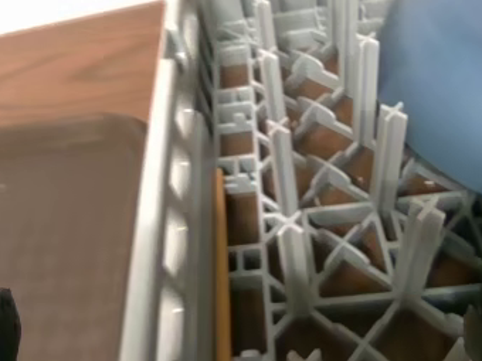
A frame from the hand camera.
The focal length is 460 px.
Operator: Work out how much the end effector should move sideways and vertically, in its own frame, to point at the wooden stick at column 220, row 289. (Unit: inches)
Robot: left 0.3 and down 3.5
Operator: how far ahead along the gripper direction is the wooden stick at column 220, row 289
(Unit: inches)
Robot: 4.7
